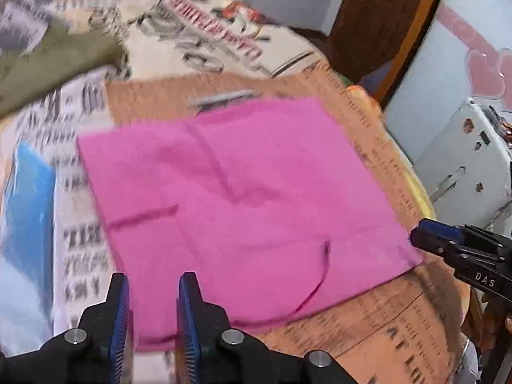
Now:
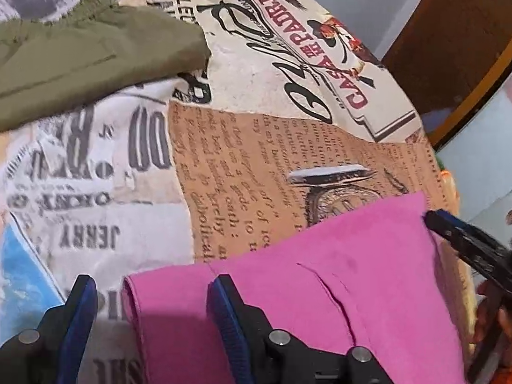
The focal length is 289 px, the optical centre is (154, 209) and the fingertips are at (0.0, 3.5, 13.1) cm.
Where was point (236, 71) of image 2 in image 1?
[148, 55]
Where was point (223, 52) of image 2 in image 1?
[140, 46]
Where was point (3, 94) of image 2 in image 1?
[6, 95]
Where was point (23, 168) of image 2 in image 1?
[24, 123]
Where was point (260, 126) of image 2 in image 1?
[166, 83]
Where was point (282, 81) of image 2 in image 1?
[182, 54]
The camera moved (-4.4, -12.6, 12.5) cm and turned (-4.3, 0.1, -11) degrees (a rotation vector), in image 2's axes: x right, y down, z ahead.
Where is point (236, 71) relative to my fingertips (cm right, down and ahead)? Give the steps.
In image 1: (148, 55)
Lens distortion: too large to triangulate
Depth by eye ≈ 25.9 cm
Right of the camera ≈ 8.3 cm
Down from the camera ≈ -14.0 cm
From the fingertips = (right, down, depth) - fingertips = (8.3, -14.0, 25.9) - (0.0, 3.5, 13.1) = (8.3, -17.5, 12.8) cm
Would closing now pinch that exact spot? no
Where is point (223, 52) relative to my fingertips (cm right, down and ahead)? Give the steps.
In image 1: (140, 46)
Lens distortion: too large to triangulate
Depth by eye ≈ 26.5 cm
Right of the camera ≈ 7.2 cm
Down from the camera ≈ -16.6 cm
From the fingertips = (right, down, depth) - fingertips = (7.2, -16.6, 26.5) - (0.0, 3.5, 13.1) = (7.2, -20.1, 13.4) cm
Would closing now pinch that exact spot? no
